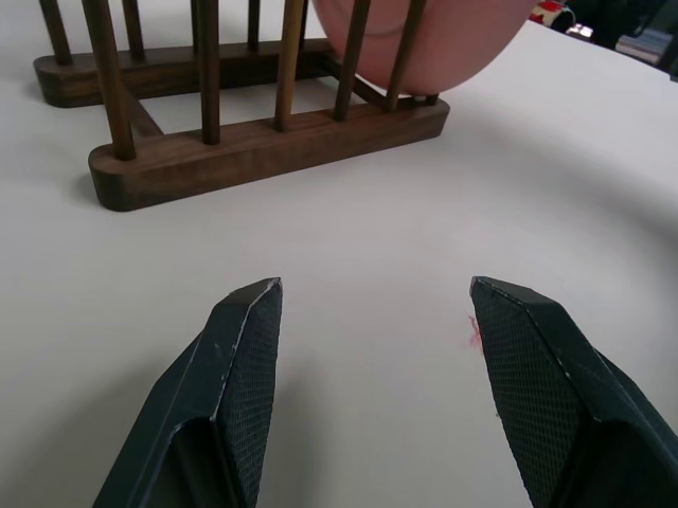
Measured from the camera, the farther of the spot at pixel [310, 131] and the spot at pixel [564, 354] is the spot at pixel [310, 131].
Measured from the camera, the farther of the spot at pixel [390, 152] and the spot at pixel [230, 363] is the spot at pixel [390, 152].
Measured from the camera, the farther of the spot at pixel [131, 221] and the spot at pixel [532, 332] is the spot at pixel [131, 221].
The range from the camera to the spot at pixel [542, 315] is 7.6 centimetres.
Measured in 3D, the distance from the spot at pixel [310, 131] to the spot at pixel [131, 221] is 10.2 centimetres.
